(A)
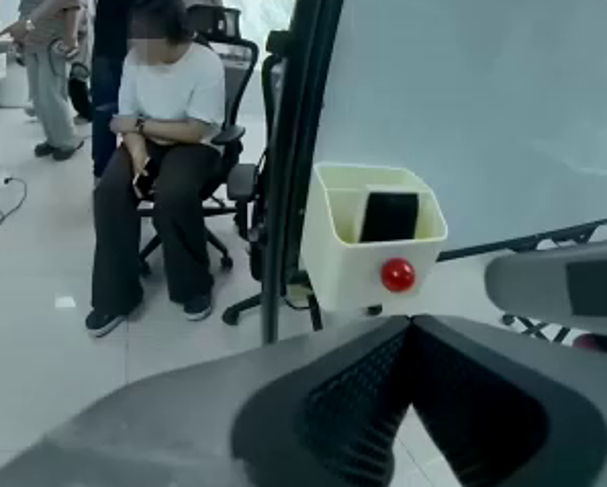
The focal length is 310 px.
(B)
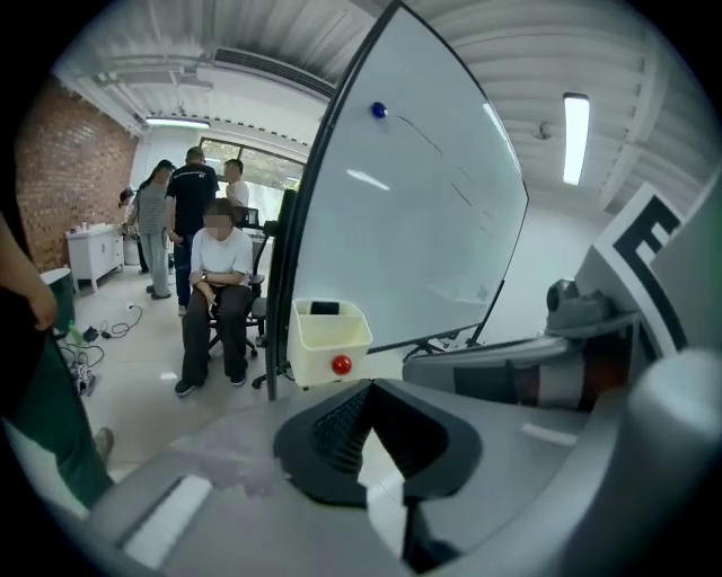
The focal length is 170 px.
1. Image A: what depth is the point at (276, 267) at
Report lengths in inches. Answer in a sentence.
The depth of the point at (276, 267) is 14.2 inches.
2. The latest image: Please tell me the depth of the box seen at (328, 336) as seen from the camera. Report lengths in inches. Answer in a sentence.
The estimated depth of the box seen at (328, 336) from the camera is 11.9 inches.
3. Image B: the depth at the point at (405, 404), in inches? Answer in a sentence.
Seen from the camera, the point at (405, 404) lies at a depth of 2.8 inches.
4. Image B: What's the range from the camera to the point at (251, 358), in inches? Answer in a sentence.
The scene depth at the point at (251, 358) is 48.6 inches.
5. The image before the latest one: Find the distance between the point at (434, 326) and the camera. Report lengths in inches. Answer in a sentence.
From where the picture was taken, the point at (434, 326) is about 3.8 inches away.
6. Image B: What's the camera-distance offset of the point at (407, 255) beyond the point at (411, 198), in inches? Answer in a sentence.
Seen from the camera, the point at (407, 255) lies further off than the point at (411, 198) by about 2.5 inches.
